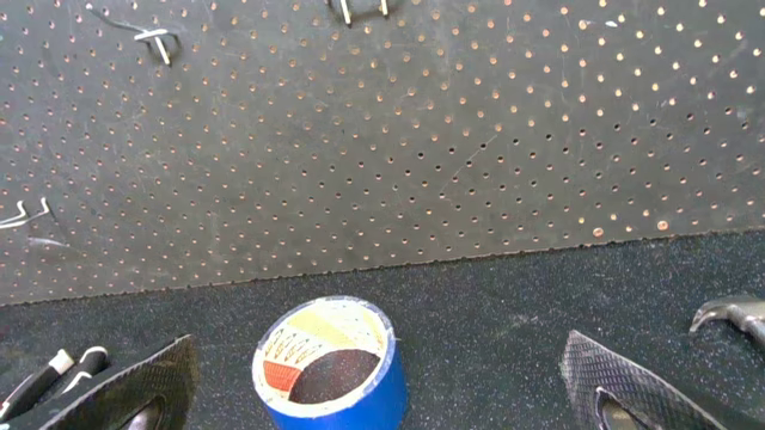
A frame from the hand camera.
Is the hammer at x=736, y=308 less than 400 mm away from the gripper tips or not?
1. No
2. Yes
2
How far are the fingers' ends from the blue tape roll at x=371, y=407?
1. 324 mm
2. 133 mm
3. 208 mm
2
